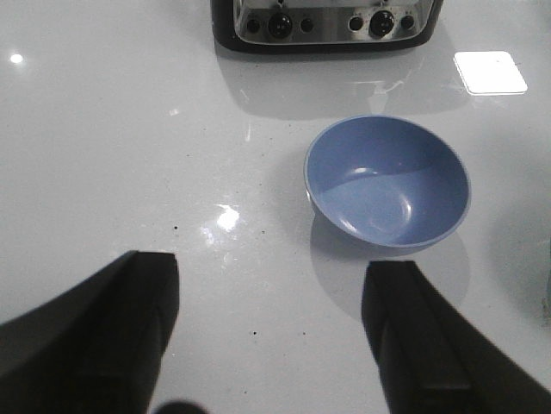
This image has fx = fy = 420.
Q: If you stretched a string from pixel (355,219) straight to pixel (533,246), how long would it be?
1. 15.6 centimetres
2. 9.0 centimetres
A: 1. 15.6 centimetres
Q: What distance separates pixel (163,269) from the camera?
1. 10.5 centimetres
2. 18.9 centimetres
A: 1. 10.5 centimetres
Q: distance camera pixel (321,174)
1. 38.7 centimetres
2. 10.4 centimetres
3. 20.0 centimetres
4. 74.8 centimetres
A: 1. 38.7 centimetres
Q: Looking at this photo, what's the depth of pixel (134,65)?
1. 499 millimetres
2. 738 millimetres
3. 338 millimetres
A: 1. 499 millimetres
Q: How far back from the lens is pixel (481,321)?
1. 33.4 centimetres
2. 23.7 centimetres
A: 1. 33.4 centimetres
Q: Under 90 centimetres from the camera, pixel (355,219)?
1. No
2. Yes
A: 2. Yes
